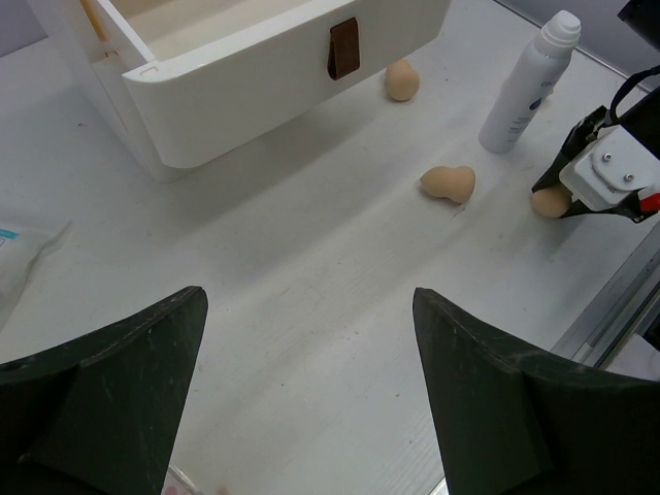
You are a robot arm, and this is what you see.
To bring the white tube to the brown handle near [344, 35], should the robot move it toward the left or the right side of the image?
[a] right
[b] left
[b] left
Horizontally in the photo, is the path from the brown handle to the drawer near [223, 71] to the right or to the left?
[a] left
[b] right
[a] left
In comparison to the drawer near [223, 71], how is the white tube placed relative to the camera: closer or farther?
[a] closer
[b] farther
[b] farther
